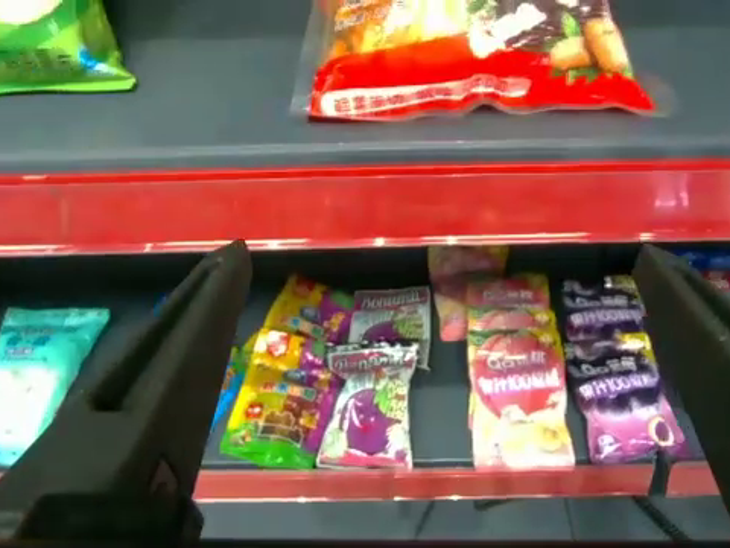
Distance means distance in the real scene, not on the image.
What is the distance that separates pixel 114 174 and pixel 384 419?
398 millimetres

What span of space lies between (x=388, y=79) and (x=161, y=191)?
124mm

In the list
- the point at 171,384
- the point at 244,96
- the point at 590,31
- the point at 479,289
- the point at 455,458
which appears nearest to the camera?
the point at 171,384

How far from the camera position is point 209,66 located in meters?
0.316

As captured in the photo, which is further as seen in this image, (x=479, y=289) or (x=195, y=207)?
(x=479, y=289)

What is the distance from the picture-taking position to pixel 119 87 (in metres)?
0.301

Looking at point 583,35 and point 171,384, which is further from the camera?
point 583,35

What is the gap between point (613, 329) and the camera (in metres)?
0.615

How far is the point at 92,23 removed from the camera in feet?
0.990

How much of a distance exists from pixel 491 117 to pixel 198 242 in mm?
160

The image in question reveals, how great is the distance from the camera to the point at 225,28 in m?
0.353

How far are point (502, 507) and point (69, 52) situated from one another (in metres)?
0.870

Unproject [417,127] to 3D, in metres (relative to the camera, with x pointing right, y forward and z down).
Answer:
(0.027, 0.251, -0.073)

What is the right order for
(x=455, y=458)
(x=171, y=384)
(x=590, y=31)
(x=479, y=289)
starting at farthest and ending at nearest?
1. (x=479, y=289)
2. (x=455, y=458)
3. (x=590, y=31)
4. (x=171, y=384)

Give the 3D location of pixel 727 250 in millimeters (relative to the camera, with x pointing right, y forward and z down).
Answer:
(511, 661, -33)

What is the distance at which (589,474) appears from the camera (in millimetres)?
533

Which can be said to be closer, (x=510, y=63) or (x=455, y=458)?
(x=510, y=63)

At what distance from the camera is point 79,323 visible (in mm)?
693

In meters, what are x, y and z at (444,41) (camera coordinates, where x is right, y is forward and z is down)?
(0.040, 0.243, -0.113)

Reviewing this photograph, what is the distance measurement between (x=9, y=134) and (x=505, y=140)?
25.5 cm

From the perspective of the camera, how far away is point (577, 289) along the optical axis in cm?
66.1

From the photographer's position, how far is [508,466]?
1.759 feet

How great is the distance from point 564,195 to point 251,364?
18.79 inches
